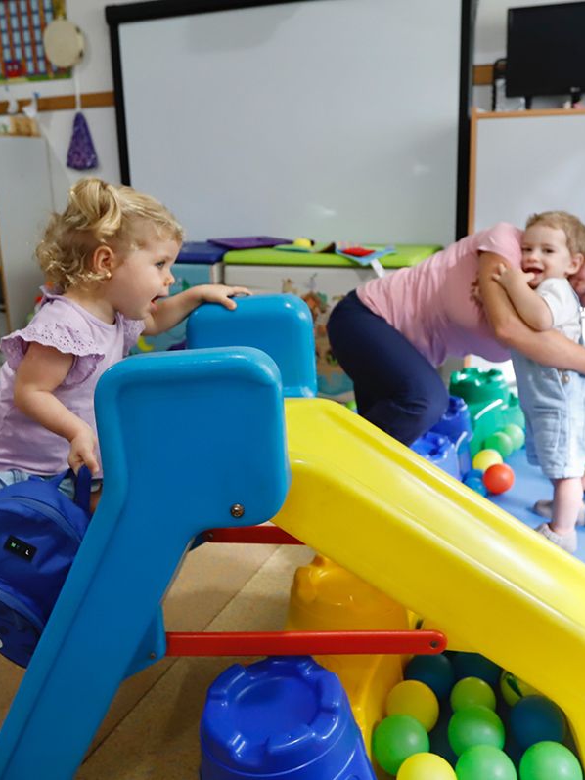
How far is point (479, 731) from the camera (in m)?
1.294
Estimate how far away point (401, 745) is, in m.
1.280
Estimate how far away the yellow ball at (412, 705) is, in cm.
137.3
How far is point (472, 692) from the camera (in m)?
1.394
